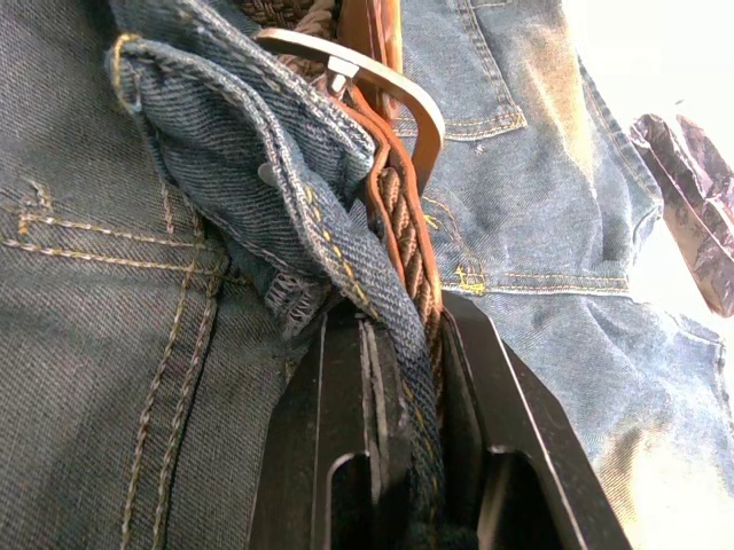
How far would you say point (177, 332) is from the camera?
9.6 centimetres

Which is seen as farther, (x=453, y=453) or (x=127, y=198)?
(x=127, y=198)

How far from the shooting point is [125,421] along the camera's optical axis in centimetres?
8.4

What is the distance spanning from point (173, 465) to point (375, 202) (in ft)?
0.21

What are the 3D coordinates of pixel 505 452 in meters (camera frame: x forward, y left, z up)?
(0.057, -0.018, -0.023)

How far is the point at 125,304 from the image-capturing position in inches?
3.64

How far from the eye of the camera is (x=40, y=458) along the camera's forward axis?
0.08 m

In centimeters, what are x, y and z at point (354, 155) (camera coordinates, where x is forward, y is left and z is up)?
(8.0, 0.2, 2.1)

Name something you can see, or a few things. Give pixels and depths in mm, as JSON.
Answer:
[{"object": "buckle", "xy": [384, 86], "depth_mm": 94}, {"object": "belt", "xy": [410, 245], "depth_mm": 80}]

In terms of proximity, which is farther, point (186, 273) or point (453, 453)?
point (186, 273)

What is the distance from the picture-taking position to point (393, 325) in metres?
0.07

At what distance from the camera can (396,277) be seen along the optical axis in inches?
2.92

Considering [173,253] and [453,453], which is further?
[173,253]

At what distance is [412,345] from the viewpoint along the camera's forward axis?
7.1 cm

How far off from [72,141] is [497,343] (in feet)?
0.33

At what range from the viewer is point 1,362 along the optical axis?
0.08m

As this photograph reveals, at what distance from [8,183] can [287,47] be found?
0.06m

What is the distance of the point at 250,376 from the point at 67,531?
0.04m
